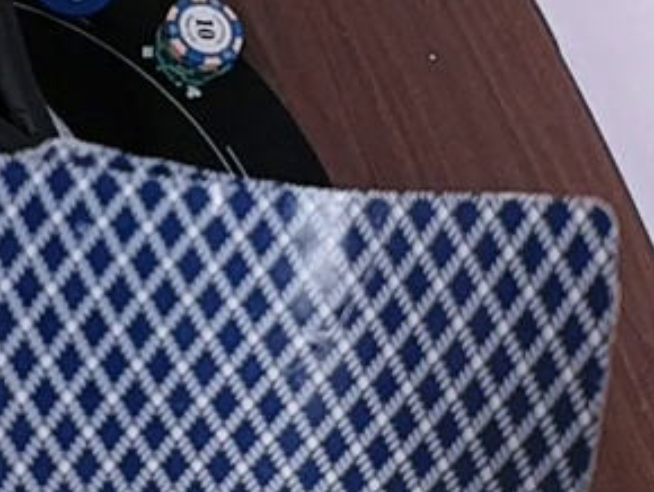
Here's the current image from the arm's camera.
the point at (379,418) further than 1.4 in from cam yes
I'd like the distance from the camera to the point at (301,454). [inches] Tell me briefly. In camera coordinates, the point at (301,454) has a depth of 2.4 in.
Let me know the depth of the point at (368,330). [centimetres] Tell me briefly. The point at (368,330) is at a depth of 6.3 cm.
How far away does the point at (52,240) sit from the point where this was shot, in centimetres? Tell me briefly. The distance from the camera to the point at (52,240) is 5.9 cm.
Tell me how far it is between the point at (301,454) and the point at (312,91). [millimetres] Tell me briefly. The 3D distance between the point at (301,454) and the point at (312,91) comes to 393 mm.
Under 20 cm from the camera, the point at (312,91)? no
